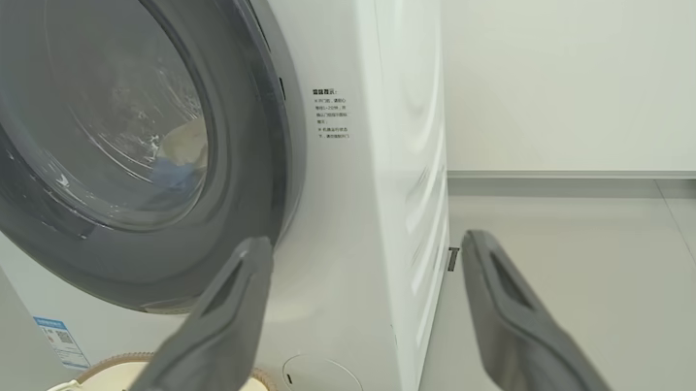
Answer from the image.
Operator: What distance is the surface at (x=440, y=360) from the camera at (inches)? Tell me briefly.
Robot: Around 28.8 inches.
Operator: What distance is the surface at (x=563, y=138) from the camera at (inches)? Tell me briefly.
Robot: Around 39.7 inches.
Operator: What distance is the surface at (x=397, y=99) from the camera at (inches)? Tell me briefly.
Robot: Around 19.1 inches.
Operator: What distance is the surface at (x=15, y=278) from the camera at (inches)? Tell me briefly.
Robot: Around 28.1 inches.
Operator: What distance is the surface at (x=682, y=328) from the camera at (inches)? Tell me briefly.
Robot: Around 28.1 inches.
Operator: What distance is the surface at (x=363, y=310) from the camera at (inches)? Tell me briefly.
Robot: Around 20.9 inches.
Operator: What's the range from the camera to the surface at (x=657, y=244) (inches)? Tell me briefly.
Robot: About 35.4 inches from the camera.
